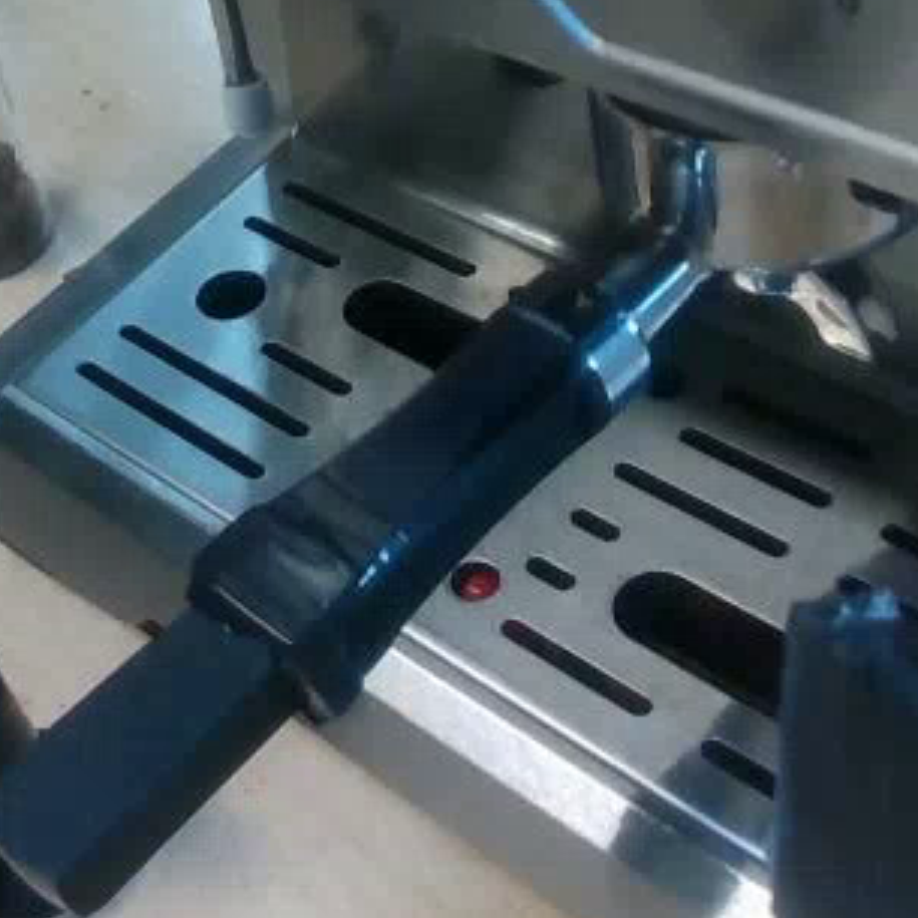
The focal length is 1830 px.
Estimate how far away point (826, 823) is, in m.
0.104
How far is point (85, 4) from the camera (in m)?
0.689
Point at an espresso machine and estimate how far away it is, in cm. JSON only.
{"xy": [642, 287], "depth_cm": 30.3}
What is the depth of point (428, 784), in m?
0.400
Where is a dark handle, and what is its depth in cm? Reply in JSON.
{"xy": [133, 759], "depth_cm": 26.7}
